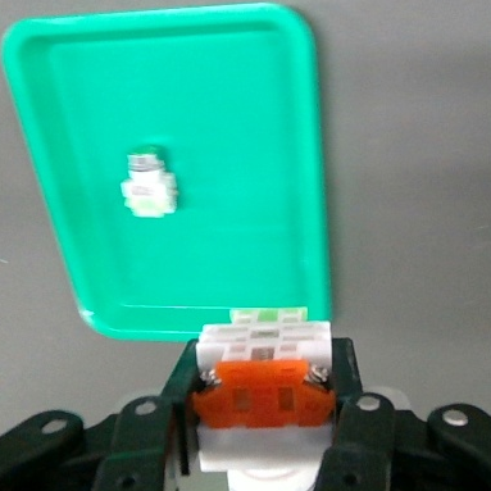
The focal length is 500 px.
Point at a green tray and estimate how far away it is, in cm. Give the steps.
Position in the image: (209, 85)
Edges: (41, 183), (321, 163)
Size in pixels = sqrt((321 - 41)**2 + (183 - 163)**2) = 281 px
Actual size ~ 26.4 cm
Distance = focal length * actual size / size in pixels = 500 * 26.4 / 281 = 47.0 cm
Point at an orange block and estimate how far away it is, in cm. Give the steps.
Position in the image: (260, 394)
Edges: (194, 394), (333, 394)
Size in pixels = 333 - 194 = 139 px
Actual size ~ 3.8 cm
Distance = focal length * actual size / size in pixels = 500 * 3.8 / 139 = 13.7 cm
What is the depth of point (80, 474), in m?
0.105
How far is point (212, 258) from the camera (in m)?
0.513
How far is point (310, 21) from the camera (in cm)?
40.3
